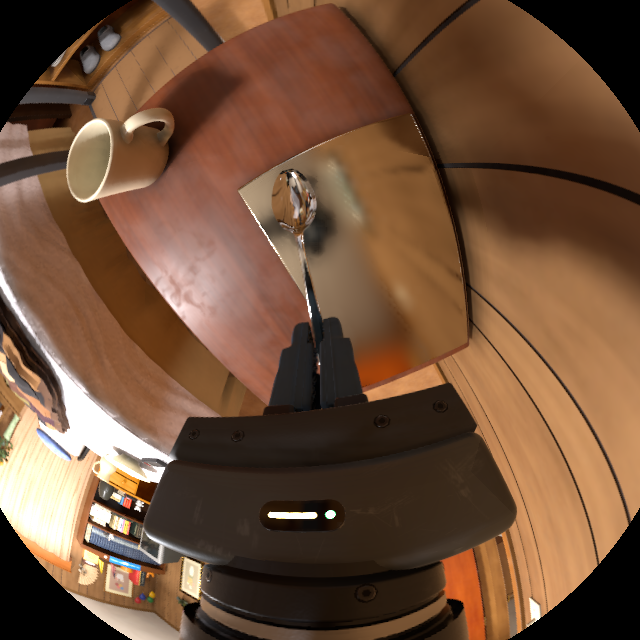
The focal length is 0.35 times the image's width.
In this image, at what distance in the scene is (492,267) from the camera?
20.2 cm

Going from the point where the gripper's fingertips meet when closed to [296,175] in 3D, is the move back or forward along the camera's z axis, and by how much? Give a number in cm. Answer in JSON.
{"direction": "back", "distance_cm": 2.8}

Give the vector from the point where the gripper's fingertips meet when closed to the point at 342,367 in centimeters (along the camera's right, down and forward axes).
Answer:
(1.0, 0.9, -5.7)

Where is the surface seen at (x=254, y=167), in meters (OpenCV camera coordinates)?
(-0.067, -0.157, 0.186)

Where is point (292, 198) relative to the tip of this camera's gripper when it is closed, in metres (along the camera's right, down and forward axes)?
(-0.018, -0.093, -0.020)

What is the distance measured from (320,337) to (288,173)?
11.4 centimetres

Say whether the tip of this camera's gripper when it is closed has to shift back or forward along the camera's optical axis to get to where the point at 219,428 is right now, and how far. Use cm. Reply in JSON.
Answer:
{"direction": "back", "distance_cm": 9.0}

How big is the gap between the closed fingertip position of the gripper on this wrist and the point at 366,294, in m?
0.129

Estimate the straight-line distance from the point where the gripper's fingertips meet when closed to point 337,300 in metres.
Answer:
0.119

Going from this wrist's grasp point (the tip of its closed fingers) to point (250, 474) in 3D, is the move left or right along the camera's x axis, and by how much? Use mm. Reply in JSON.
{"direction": "left", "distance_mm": 18}

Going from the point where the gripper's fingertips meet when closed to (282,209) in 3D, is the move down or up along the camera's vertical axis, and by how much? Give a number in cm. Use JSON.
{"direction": "up", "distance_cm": 8.5}

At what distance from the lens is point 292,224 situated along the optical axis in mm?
135

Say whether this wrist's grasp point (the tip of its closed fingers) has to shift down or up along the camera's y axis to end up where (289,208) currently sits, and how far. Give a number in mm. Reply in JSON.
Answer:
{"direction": "up", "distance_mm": 86}

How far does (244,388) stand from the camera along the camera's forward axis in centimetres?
119.9

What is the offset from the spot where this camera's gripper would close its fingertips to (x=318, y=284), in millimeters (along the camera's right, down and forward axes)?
(-2, -53, 99)

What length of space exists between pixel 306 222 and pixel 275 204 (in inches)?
0.96

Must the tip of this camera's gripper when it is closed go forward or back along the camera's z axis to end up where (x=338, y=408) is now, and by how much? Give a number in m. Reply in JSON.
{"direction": "back", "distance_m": 0.089}

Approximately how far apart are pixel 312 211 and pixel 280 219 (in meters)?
0.021

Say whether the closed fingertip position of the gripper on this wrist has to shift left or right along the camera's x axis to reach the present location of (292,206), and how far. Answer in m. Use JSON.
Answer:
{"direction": "left", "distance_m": 0.018}

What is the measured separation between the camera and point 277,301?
0.276 m
